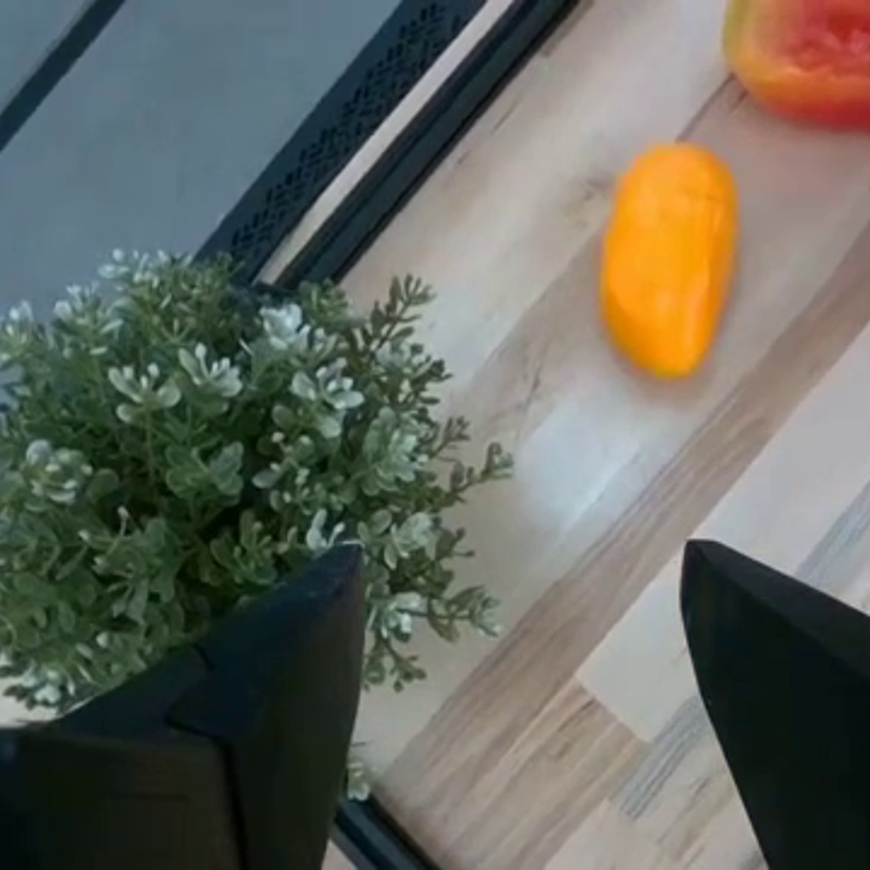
- For the orange pepper near (670, 240), is its width over 3 cm? Reply YES or NO.
- YES
- Calculate the distance from the bushy potted plant near (209, 436) to the orange pepper near (670, 240). Answer in a sentence.
- From the bushy potted plant near (209, 436) to the orange pepper near (670, 240) it is 22.5 cm.
- How long is the orange pepper near (670, 240), measured along its longest visible side? Answer in a sentence.
- In real life, the orange pepper near (670, 240) is about 10.9 cm long.
- The orange pepper near (670, 240) or the bushy potted plant near (209, 436), farther from camera? Answer in a sentence.
- Depth comparison of the orange pepper near (670, 240) and the bushy potted plant near (209, 436): the farther is the orange pepper.
